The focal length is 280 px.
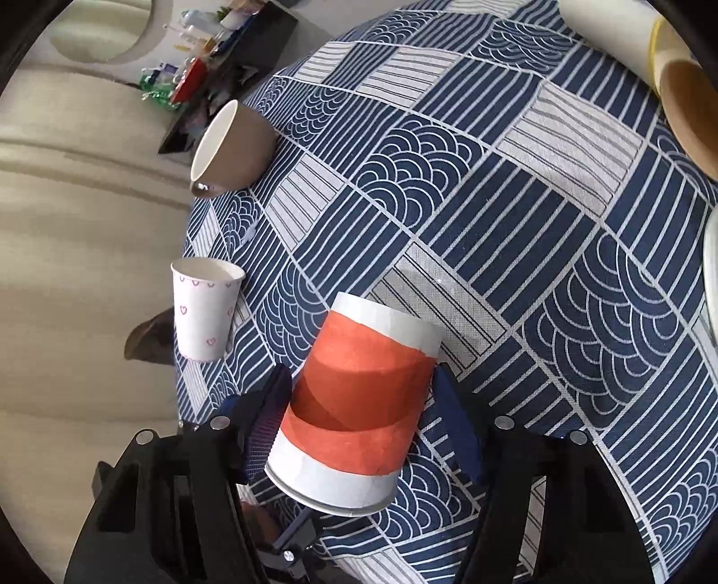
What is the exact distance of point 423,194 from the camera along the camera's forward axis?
0.156 meters

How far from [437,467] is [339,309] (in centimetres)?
10.5

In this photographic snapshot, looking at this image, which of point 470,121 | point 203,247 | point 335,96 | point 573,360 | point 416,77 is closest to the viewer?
point 573,360

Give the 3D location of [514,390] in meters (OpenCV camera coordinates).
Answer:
(0.076, 0.045, 0.114)

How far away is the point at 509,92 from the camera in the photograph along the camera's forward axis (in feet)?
0.401

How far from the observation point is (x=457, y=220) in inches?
5.59

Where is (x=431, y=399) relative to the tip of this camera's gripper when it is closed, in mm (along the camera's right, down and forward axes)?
(38, 18, 11)

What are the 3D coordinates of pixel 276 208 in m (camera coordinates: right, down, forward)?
(-0.078, -0.085, 0.243)

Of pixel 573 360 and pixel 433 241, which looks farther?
pixel 433 241

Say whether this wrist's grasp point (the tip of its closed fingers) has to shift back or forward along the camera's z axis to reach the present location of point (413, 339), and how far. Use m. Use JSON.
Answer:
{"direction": "back", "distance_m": 0.019}

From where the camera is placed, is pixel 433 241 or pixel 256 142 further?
pixel 256 142

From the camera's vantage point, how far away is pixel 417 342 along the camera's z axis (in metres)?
0.111

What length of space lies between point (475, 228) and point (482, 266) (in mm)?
21

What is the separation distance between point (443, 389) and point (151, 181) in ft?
3.914

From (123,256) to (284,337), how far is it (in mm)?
985

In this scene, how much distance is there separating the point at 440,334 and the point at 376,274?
2.50 inches

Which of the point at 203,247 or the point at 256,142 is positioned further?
the point at 203,247

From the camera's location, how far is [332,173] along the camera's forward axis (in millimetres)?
206

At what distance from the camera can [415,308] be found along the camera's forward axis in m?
0.152

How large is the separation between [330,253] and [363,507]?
16.1 cm

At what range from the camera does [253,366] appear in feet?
0.774

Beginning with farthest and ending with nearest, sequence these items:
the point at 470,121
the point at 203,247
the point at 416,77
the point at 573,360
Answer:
the point at 203,247 → the point at 416,77 → the point at 470,121 → the point at 573,360

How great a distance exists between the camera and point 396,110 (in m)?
0.175

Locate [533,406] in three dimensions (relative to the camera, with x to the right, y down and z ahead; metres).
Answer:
(0.085, 0.052, 0.107)

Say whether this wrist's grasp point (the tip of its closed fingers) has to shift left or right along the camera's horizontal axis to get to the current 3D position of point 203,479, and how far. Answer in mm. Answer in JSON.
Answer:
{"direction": "left", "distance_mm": 41}

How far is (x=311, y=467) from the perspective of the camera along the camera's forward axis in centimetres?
10.0

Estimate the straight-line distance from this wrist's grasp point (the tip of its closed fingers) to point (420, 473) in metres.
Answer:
0.075
